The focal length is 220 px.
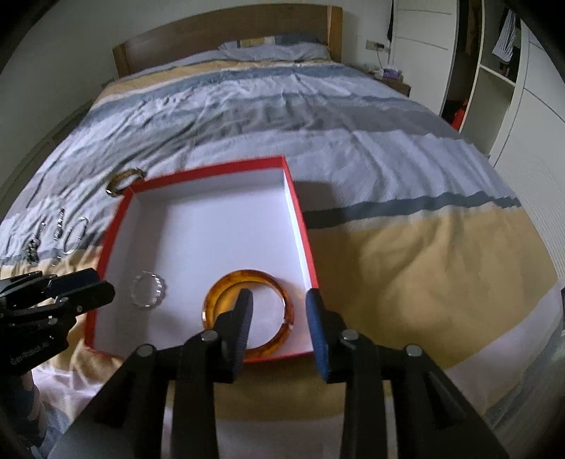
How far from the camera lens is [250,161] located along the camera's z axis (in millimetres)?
238

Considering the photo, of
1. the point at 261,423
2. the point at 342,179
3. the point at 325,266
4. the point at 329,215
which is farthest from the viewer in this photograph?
the point at 342,179

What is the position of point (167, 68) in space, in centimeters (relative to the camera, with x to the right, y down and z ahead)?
(-73.5, -111.0, 95.5)

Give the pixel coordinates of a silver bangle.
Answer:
[76,234]

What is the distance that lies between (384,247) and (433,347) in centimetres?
11.2

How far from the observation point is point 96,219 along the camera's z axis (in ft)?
0.798

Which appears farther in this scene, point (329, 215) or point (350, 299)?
point (329, 215)

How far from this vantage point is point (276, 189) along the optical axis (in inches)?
10.20

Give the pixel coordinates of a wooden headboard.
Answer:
(225, 39)

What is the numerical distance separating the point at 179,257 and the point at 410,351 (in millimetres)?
213

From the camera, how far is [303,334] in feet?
0.520

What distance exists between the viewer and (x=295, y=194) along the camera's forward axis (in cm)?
19.9

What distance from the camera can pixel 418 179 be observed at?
0.836ft

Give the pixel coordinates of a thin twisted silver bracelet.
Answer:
[160,284]

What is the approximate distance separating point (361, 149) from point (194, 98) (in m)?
0.589

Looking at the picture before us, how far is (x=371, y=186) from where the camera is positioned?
0.825ft

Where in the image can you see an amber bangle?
(278, 282)

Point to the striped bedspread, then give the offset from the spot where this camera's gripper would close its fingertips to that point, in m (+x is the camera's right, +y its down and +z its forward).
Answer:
[405,229], offset (0.138, -0.045, 0.081)

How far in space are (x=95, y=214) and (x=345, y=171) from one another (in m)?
0.381

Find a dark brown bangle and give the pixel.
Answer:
(125,180)

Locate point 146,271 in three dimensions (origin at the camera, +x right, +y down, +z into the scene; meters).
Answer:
(-0.142, 0.036, 0.199)

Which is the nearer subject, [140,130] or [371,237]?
[371,237]

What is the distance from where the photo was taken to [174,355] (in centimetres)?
6.7
